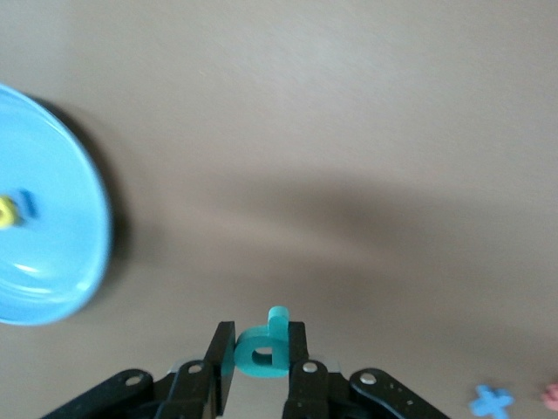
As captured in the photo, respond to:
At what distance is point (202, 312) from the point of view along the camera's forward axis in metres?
0.29

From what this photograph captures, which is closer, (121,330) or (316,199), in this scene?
(316,199)

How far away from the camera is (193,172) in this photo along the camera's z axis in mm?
259

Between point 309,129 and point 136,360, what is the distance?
0.26 meters

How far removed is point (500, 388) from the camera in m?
0.26

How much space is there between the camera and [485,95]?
0.22 m

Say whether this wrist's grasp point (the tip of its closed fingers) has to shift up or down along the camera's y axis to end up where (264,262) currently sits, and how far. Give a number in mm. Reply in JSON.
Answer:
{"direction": "up", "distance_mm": 24}

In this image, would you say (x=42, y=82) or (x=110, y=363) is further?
(x=110, y=363)

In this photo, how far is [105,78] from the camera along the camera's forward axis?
252 millimetres

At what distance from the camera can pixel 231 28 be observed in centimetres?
23.0

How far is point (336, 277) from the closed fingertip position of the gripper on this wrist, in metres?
0.11

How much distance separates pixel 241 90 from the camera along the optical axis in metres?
0.24

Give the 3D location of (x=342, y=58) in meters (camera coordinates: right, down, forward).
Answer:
(0.040, -0.103, 0.224)

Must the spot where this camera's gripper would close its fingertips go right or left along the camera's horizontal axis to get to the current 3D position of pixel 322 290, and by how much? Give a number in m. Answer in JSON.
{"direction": "right", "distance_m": 0.042}

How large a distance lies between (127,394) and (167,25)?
0.23 m

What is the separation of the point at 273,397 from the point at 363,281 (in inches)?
5.41

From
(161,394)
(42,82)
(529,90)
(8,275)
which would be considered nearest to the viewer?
(161,394)

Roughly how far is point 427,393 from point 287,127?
24.1 centimetres

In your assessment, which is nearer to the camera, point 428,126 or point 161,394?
point 161,394

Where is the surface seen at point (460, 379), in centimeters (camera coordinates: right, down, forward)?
(14.3, 13.2, 26.7)

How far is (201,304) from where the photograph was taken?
0.29 m

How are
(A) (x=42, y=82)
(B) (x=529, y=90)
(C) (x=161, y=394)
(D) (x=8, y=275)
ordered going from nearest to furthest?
(C) (x=161, y=394)
(B) (x=529, y=90)
(A) (x=42, y=82)
(D) (x=8, y=275)

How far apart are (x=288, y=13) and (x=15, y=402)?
45.0 centimetres

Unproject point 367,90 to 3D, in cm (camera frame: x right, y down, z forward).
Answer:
(5.8, -8.3, 22.6)

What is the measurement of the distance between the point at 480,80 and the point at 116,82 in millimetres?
254

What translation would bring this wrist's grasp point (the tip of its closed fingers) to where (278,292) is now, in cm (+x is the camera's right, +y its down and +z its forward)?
(0.8, 0.2, 10.9)

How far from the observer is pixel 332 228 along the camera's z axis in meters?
0.25
